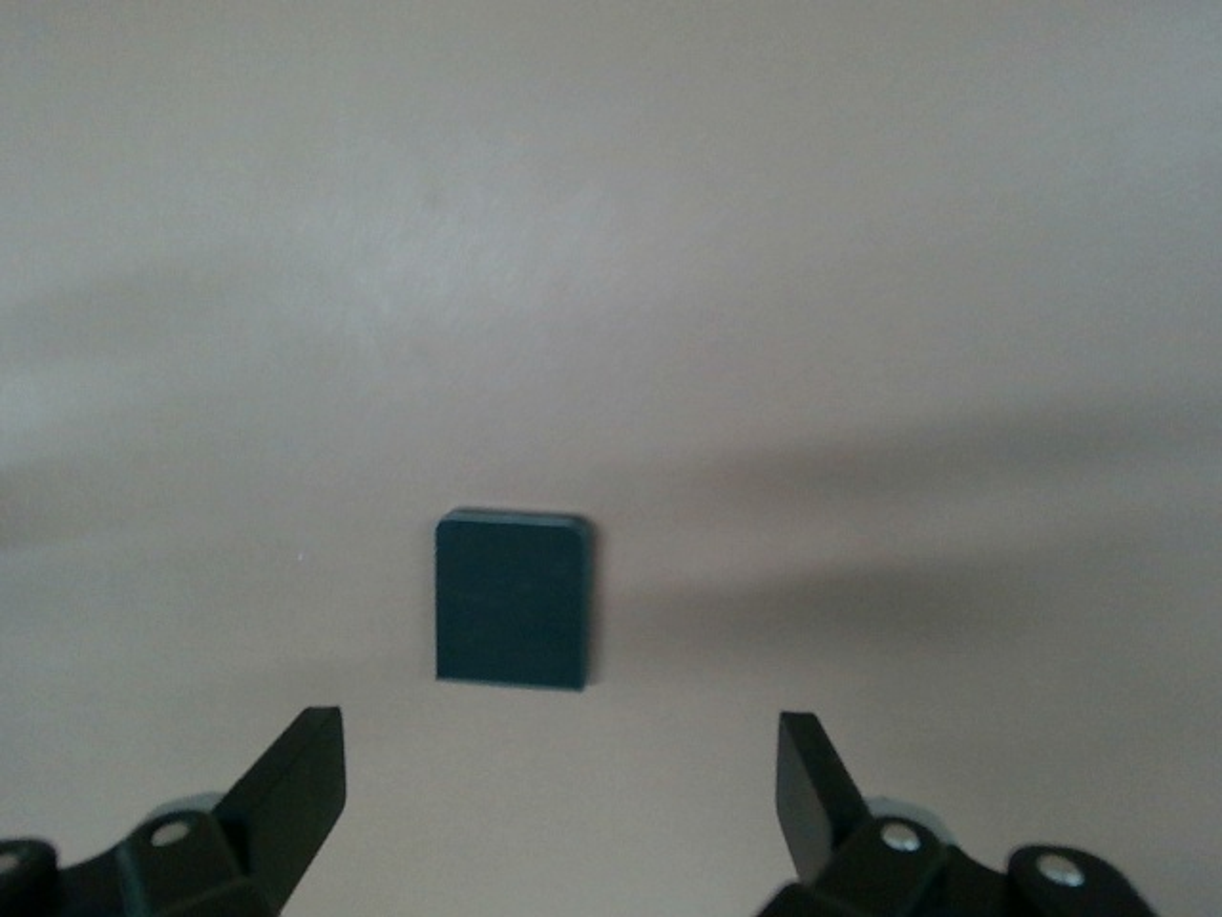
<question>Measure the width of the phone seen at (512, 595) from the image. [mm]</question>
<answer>Close to 76mm.</answer>
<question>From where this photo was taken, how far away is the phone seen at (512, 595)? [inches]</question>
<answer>Close to 13.5in.</answer>
